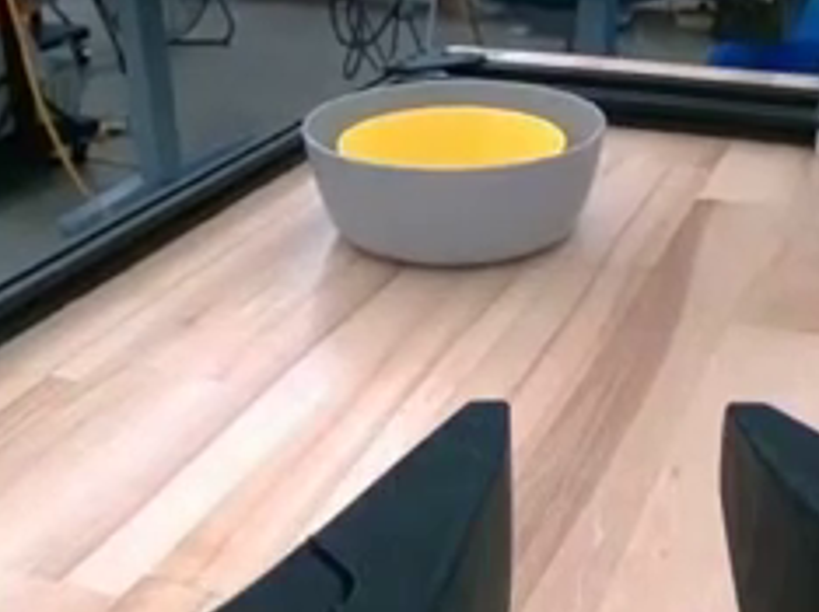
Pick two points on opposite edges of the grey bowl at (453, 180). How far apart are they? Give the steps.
Real size: about 14.5 cm
Opposite edges: (313, 173), (596, 173)
Apparent size = 596 - 313 = 283 px
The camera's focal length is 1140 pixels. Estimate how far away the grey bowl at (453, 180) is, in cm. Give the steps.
Depth = focal length * real size / apparent size = 1140 * 14.5 / 283 = 58.4 cm
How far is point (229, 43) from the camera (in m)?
4.09
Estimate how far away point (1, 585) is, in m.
0.35
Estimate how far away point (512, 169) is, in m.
0.55
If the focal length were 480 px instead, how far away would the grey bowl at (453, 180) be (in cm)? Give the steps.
Depth = focal length * real size / apparent size = 480 * 14.5 / 283 = 24.6 cm
